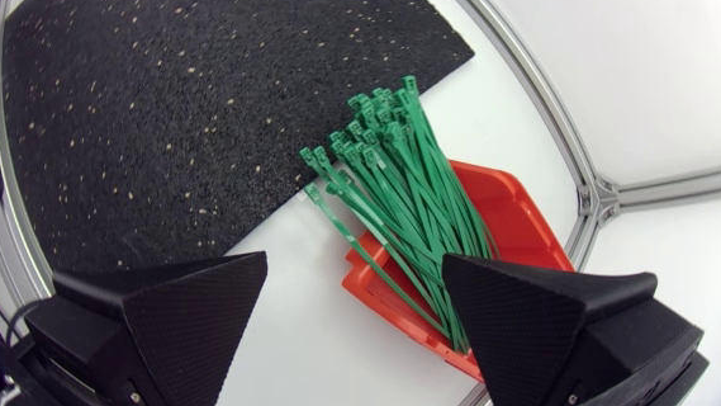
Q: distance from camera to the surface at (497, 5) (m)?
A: 0.363 metres.
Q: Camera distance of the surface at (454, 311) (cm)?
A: 26.8 centimetres.
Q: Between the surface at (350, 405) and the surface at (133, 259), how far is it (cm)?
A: 27.1 centimetres.
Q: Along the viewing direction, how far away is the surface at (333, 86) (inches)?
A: 11.0 inches.
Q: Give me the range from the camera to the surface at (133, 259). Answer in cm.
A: 20.2 centimetres.
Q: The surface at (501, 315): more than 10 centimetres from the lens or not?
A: No.
